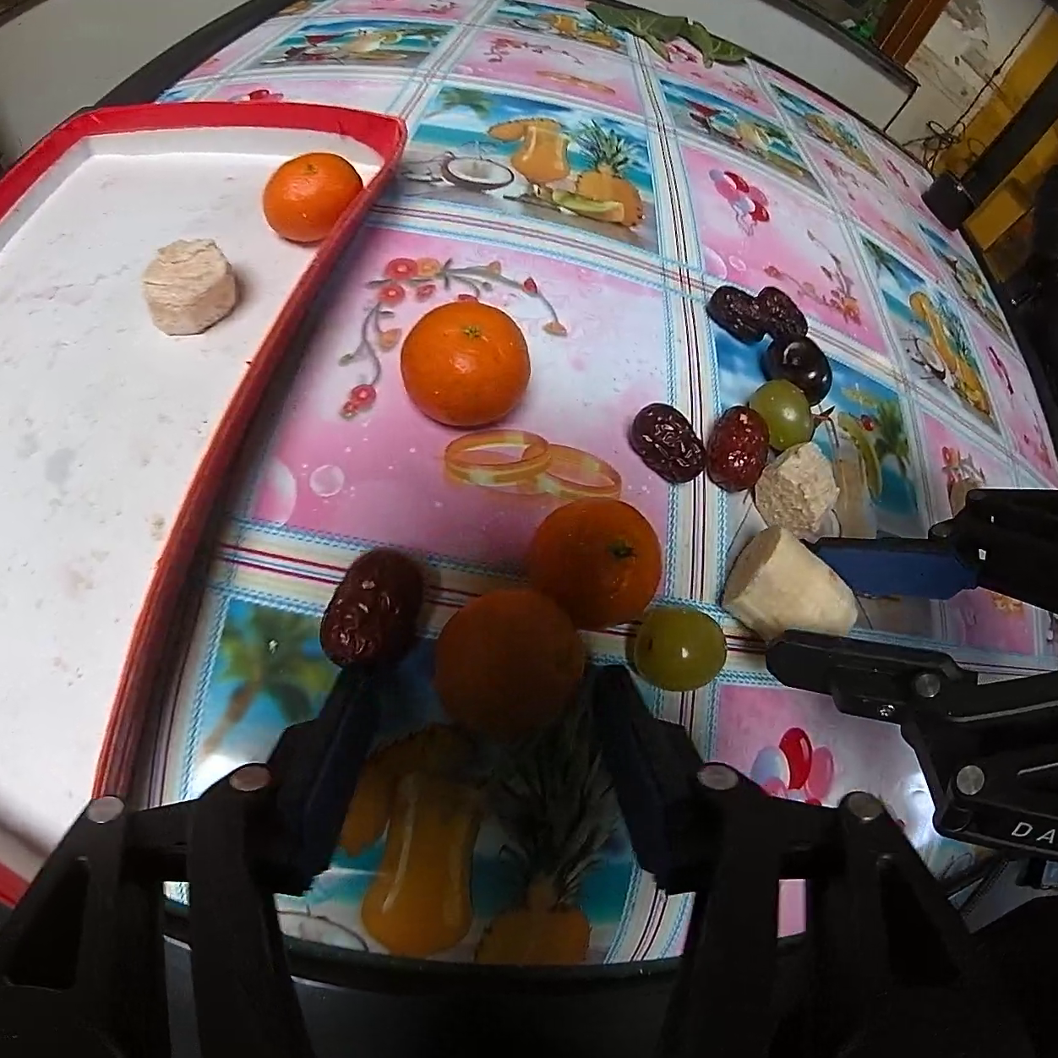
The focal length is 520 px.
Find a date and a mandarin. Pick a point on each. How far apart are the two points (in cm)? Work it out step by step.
Date: at (374, 608), depth ≈ 12.2 cm
Mandarin: at (311, 196), depth ≈ 14.2 cm
Gap across the image ≈ 13.7 cm
Depth gap = 14.2 - 12.2 = 2.0 cm
Total distance = √(gap across the image² + depth gap²) = √(13.7² + 2.0²) = 13.8 cm
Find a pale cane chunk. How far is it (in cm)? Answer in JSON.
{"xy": [793, 593], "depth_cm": 12.7}
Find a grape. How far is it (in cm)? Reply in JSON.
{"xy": [680, 648], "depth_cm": 12.7}
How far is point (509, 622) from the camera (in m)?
0.11
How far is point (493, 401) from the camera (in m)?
0.14
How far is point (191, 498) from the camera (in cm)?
10.7
